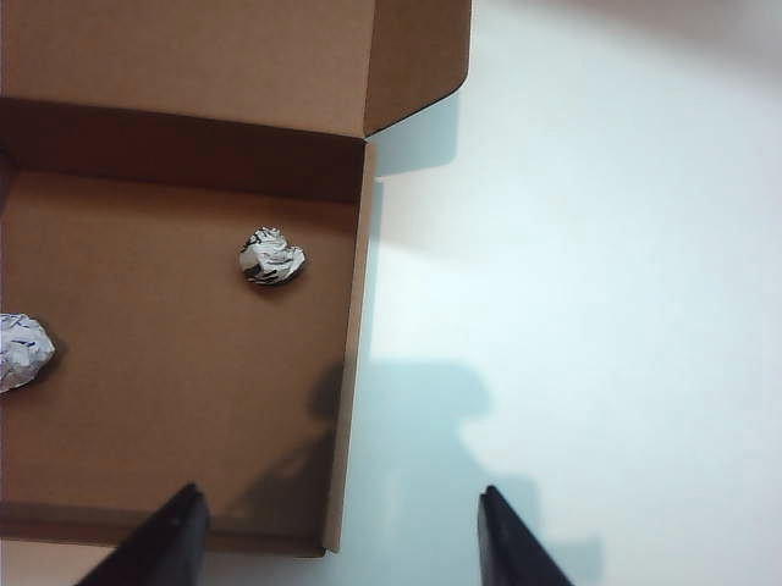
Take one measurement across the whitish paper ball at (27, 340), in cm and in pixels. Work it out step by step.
True size ≈ 3.2 cm
Edges: (27, 316), (27, 382)
Size in pixels = 382 − 316 = 66 px
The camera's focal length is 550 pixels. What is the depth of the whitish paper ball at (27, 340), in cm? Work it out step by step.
Distance from the camera = focal length × true size ÷ size in pixels = 550 × 3.2 ÷ 66 = 26.7 cm
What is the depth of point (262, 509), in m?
0.26
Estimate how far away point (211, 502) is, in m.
0.26
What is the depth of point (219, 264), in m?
0.30
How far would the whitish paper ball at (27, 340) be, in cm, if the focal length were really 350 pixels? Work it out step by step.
Distance from the camera = focal length × true size ÷ size in pixels = 350 × 3.2 ÷ 66 = 17.0 cm
